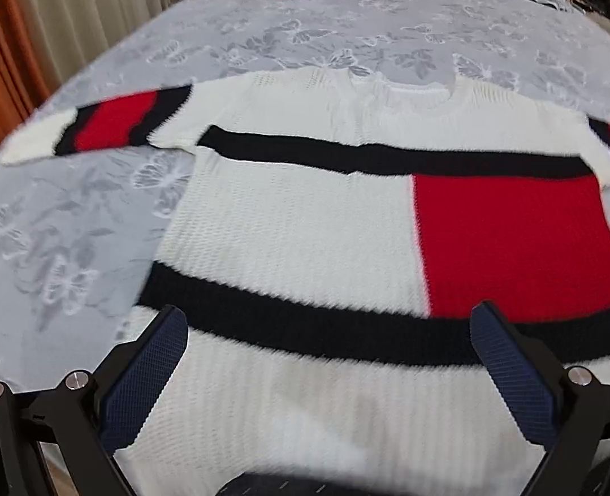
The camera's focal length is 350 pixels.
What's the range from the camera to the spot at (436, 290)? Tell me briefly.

It's 25.9cm away.

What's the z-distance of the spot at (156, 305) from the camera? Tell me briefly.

That's 25.9cm.

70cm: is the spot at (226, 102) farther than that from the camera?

no

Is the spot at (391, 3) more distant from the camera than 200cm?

no

